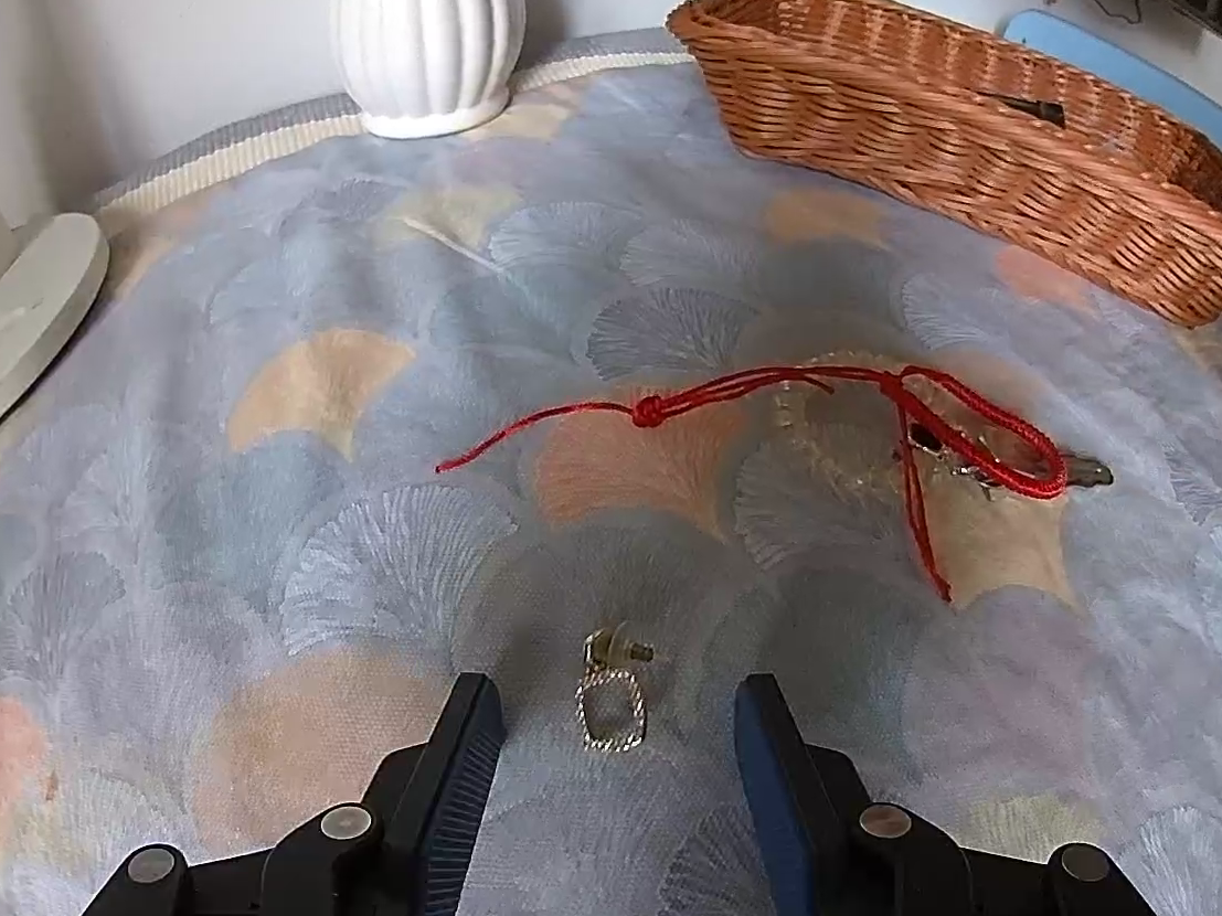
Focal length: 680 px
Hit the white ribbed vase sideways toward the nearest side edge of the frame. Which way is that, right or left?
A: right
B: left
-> B
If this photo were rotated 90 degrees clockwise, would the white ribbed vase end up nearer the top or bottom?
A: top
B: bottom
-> A
